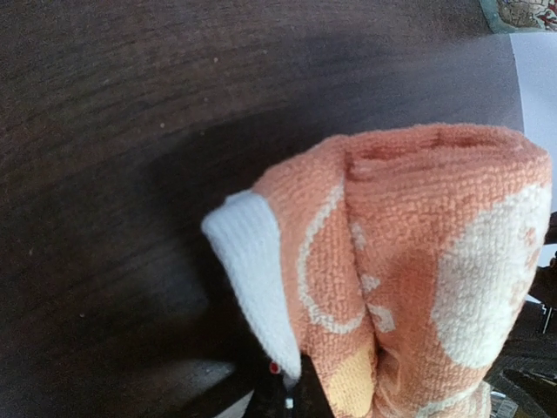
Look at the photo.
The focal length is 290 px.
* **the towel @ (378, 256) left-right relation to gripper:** Right.
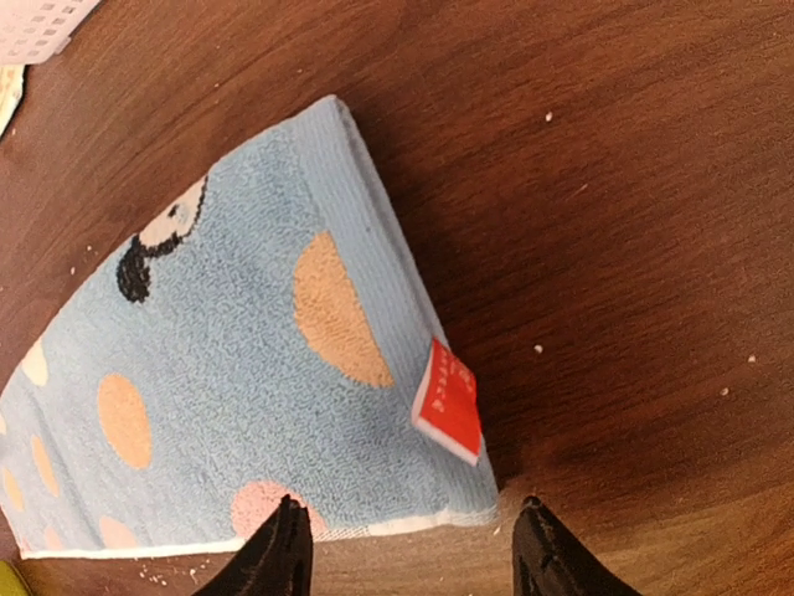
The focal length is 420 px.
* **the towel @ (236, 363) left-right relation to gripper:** Left.
